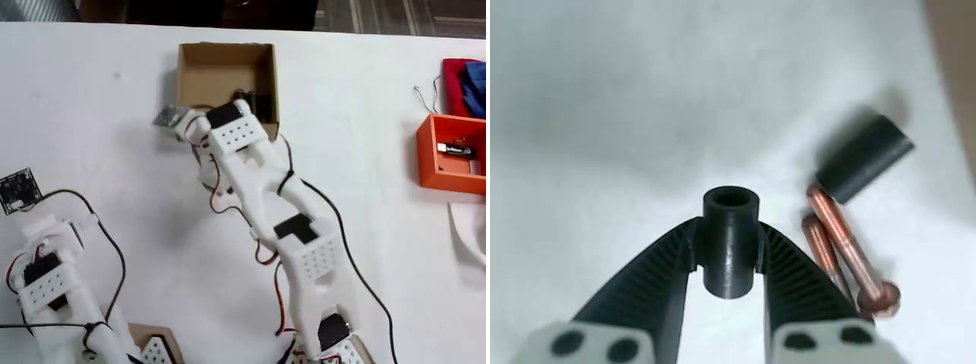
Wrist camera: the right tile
what depth is the upright black sleeve at x=731, y=243 at
Answer in meters.
0.118 m.
what depth is the spot at pixel x=778, y=113 at
Answer in meters.
0.131 m.
what depth is the spot at pixel x=686, y=191 at
Answer in meters.
0.149 m.
